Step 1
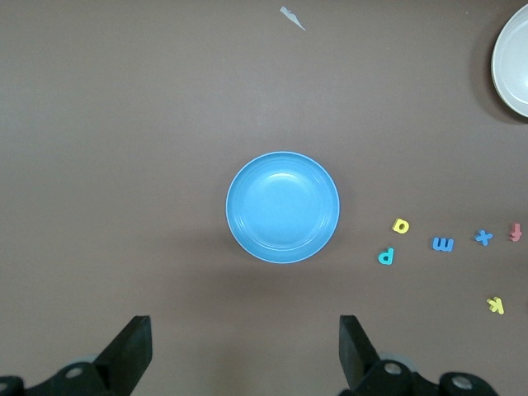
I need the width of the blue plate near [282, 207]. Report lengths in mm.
198

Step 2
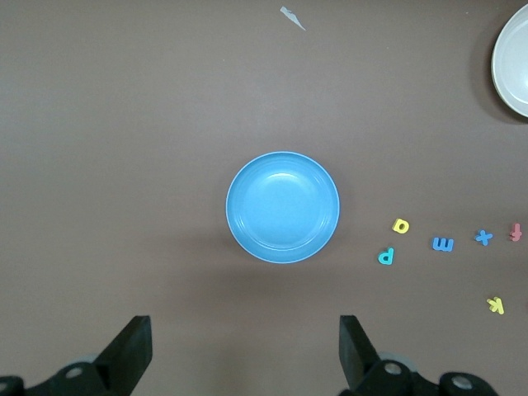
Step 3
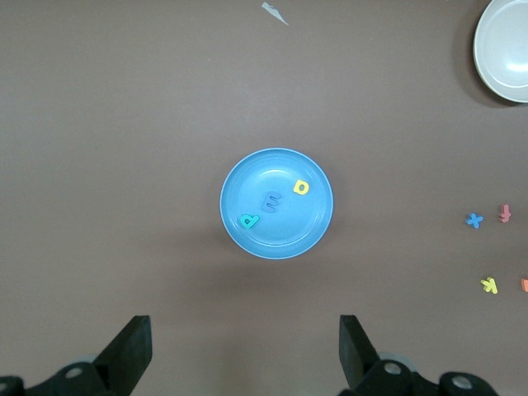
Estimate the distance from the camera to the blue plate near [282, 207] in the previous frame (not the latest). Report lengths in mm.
573

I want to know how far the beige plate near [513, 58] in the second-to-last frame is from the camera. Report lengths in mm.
534

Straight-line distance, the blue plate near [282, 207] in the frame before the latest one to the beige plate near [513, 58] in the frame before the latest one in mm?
462

